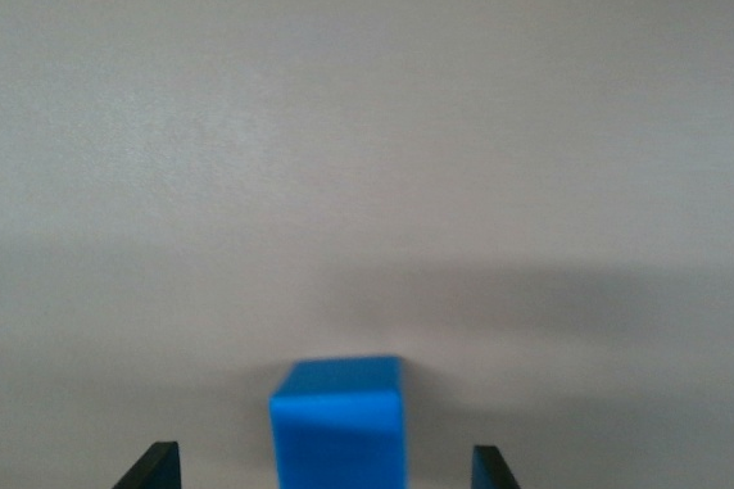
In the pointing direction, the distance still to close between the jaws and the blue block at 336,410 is 1.0 inches.
